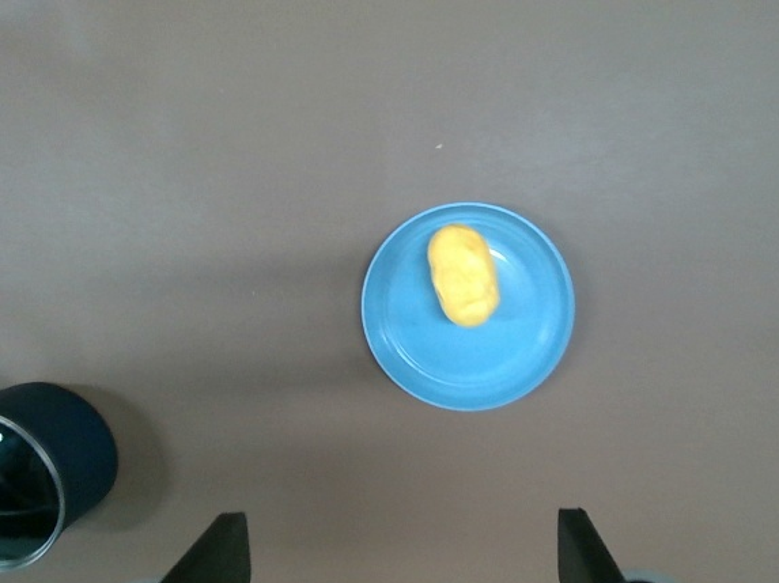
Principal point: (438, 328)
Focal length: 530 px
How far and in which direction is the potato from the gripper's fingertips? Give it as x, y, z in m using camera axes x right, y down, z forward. 0.029, -0.119, 0.283
